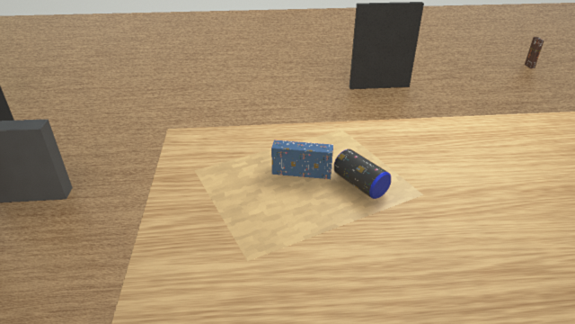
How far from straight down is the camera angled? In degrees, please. 56°
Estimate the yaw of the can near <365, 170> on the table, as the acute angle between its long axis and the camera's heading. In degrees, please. 37°
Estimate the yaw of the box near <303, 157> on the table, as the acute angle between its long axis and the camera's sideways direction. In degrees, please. 8°
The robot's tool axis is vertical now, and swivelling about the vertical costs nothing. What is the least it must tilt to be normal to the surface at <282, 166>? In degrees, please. 90°
